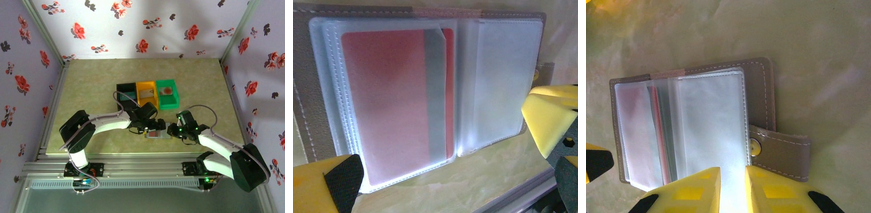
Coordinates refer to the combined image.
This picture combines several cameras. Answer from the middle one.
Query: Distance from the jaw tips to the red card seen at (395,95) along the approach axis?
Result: 2 centimeters.
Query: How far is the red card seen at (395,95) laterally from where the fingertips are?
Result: 3 centimeters to the left.
